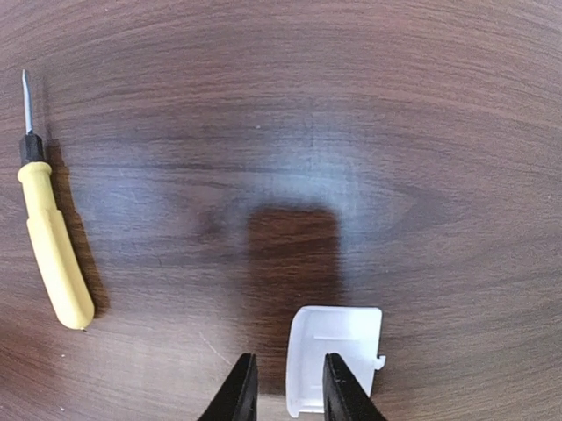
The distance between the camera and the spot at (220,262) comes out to 11.6cm.
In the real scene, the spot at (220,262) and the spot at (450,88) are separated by 12.9cm, point to point.
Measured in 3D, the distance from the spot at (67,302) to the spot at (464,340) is 17.8cm.
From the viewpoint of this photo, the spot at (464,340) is 10.9cm away.
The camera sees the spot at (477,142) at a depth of 11.4cm.
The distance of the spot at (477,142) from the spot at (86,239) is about 18.7cm.
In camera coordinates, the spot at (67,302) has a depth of 10.2cm.
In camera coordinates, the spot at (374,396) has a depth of 10.9cm.
